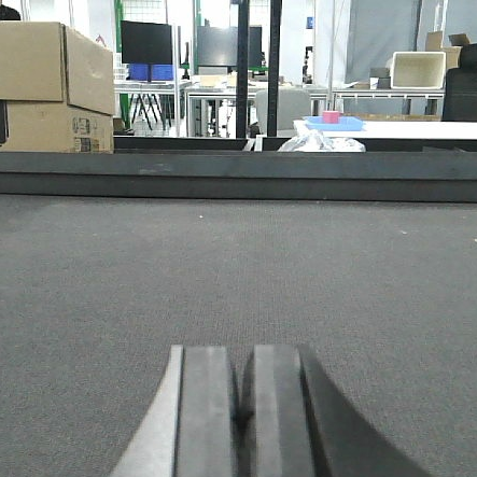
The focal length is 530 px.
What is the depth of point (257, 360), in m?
0.101
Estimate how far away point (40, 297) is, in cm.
54.9
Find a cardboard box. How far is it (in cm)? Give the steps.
Pixel: (48, 75)
Edge pixels: (3, 150), (4, 23)
Size in pixels = √((4 − 3)² + (150 − 23)²) = 127 px
True size ≈ 21.2 cm
Depth = focal length × true size / size in pixels = 530 × 21.2 / 127 = 88.5 cm
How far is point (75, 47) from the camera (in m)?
0.953
